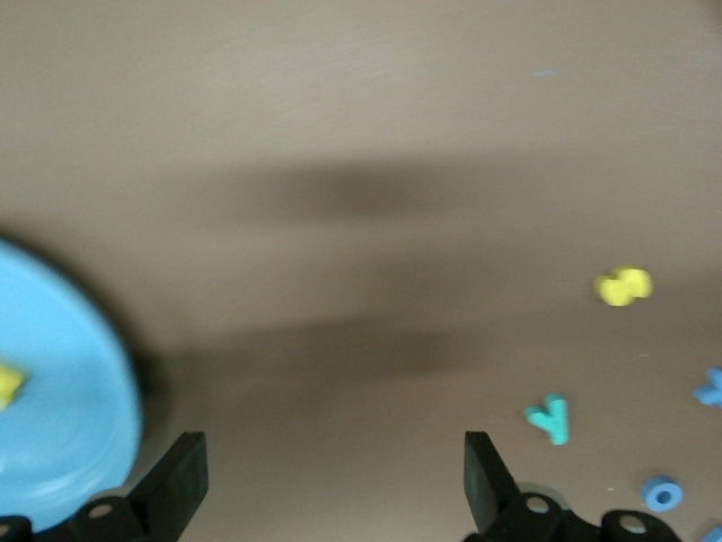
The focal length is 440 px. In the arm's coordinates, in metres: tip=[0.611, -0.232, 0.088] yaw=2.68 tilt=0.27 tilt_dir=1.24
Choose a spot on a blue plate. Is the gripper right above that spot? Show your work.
Blue plate: pixel (71, 424)
Where the gripper would land: (340, 327)
Gap right in the picture ≈ -0.158 m
Gap up in the picture ≈ -0.050 m
Picture right, in the arm's axes = (cos(yaw), sin(yaw)) = (cos(2.68), sin(2.68)) = (-0.895, 0.445)
Picture up, in the arm's axes = (-sin(yaw), cos(yaw)) = (-0.445, -0.895)
Move = gap right · picture right + gap up · picture up = -0.158 · (-0.895, 0.445) + (-0.050) · (-0.445, -0.895) = (0.164, -0.026) m
New position = tip + move = (0.611, -0.232) + (0.164, -0.026) = (0.775, -0.258) m
Length of the move = √(0.164² + (-0.026)²) = 0.166 m
Lined up (within 0.02 m)? 0.166 ≥ 0.02, so no
